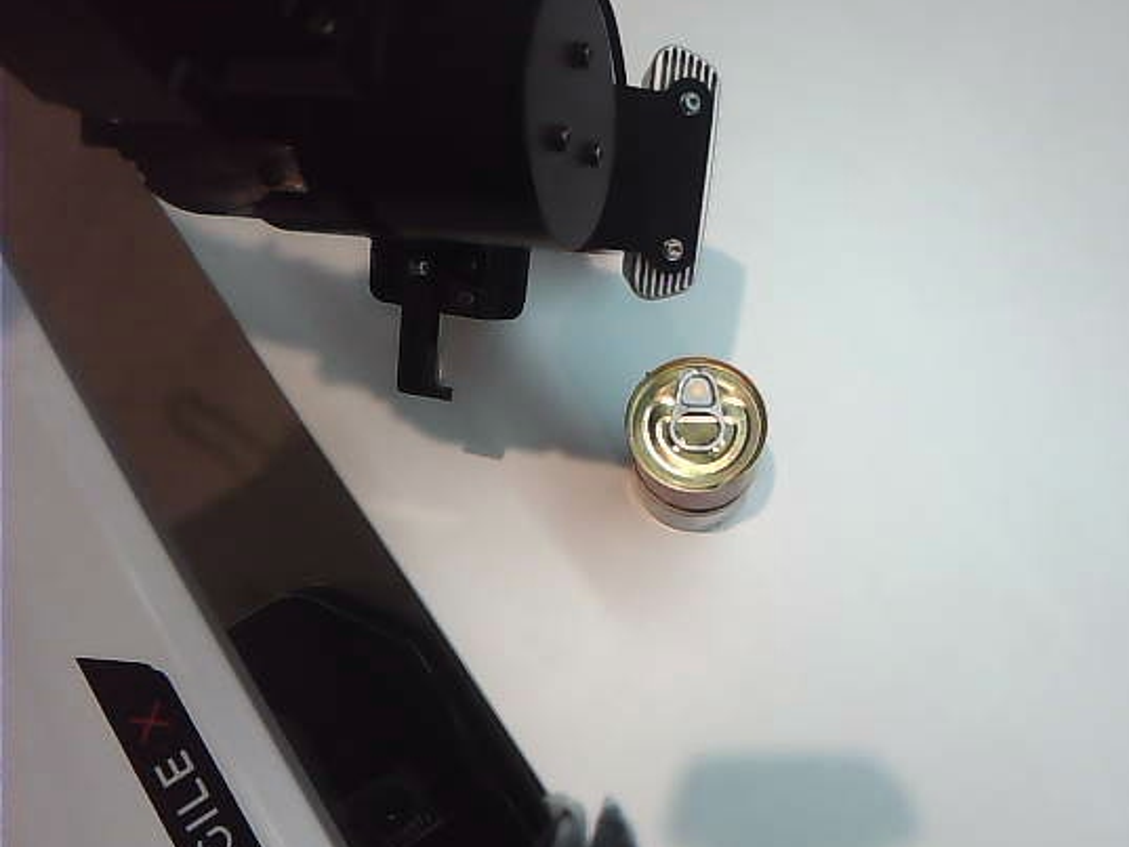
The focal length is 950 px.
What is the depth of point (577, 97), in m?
0.219
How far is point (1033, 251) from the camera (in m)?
0.466
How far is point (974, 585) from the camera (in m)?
0.419
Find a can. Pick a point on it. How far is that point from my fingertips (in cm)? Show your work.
Where the fingertips would meet: pixel (595, 822), depth ≈ 9.6 cm
Can: pixel (694, 412), depth ≈ 36.2 cm
Ahead = object depth - fingertip depth = 36.2 - 9.6 = 26.6 cm
Right of the fingertips ≈ 1.3 cm
Down from the fingertips ≈ -5.2 cm
Straight-line distance = √(ahead² + right² + down²) = √(26.6² + 1.3² + (-5.2)²) = 27.1 cm
